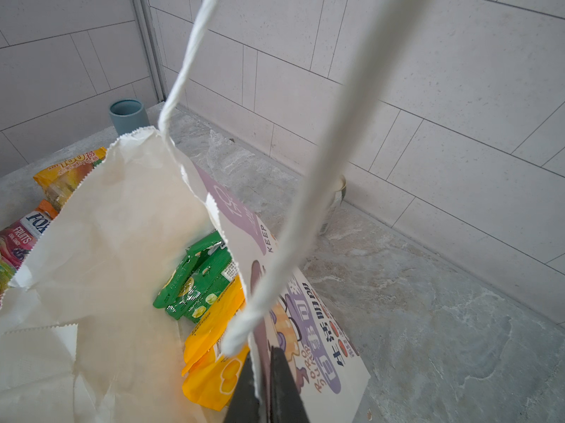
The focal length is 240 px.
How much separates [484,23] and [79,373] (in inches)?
21.33

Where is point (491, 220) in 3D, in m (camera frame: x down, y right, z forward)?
(0.015, 0.348, 0.427)

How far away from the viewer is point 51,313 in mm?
172

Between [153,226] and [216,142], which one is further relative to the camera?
[216,142]

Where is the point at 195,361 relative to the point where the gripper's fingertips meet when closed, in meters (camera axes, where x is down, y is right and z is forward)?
(0.095, -0.086, 0.152)

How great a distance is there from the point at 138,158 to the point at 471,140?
0.447m

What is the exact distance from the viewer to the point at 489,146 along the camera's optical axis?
0.377m

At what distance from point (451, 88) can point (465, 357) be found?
374mm

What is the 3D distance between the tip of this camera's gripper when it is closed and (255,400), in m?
0.027

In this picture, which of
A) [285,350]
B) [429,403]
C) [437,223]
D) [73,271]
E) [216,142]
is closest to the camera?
[285,350]

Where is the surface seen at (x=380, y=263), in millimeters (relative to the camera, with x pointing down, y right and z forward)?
(94, 180, 455)

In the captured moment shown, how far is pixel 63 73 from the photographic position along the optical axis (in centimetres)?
52.4

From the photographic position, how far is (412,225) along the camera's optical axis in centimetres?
51.2

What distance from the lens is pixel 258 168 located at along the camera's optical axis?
57.3cm

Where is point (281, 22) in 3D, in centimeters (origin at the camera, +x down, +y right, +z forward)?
(-31.1, -0.4, 44.2)

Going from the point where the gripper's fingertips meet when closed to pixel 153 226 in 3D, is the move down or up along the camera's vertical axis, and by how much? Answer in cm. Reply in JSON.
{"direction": "up", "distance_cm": 4.2}

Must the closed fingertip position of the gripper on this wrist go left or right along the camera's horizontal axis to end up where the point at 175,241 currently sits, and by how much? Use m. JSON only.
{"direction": "left", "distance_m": 0.108}

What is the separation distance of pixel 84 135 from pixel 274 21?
0.551m

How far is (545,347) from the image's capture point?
40.5 centimetres

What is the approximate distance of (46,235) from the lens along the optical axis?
0.163 metres

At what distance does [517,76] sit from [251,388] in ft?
1.449

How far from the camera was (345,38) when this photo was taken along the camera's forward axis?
40.4 cm

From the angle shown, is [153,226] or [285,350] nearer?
[285,350]

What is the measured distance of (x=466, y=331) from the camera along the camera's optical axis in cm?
40.0

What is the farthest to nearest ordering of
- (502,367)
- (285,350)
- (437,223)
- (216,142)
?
(216,142) → (437,223) → (502,367) → (285,350)

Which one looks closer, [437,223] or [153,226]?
[153,226]

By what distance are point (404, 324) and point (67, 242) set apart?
450 mm
